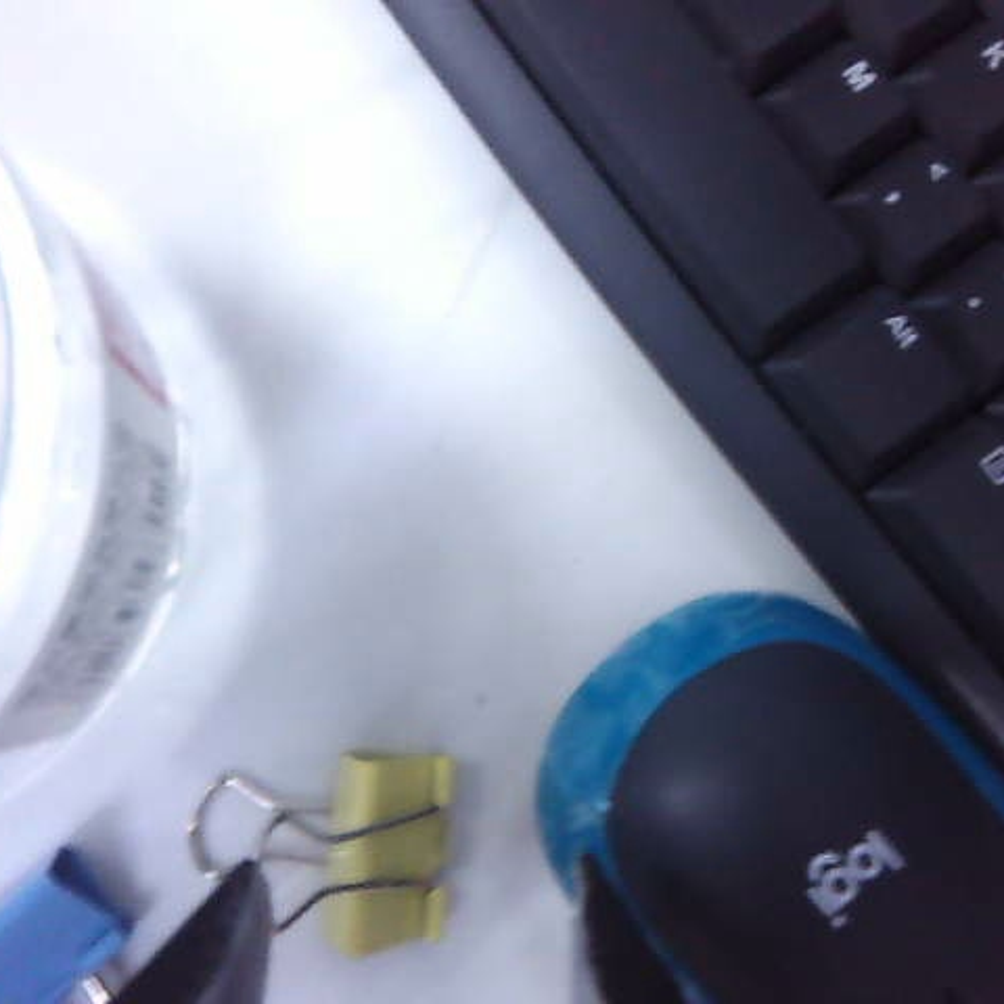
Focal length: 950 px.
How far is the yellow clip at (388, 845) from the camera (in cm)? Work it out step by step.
True size ≈ 2.6 cm
Edges: (383, 948), (394, 756)
Size in the image = sqrt((394 - 383)^2 + (948 - 756)^2) = 192 px
Distance = focal length * true size / size in the image = 950 * 2.6 / 192 = 12.9 cm
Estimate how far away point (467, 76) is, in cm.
15.1
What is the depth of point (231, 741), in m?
0.141
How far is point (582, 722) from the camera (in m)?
0.131
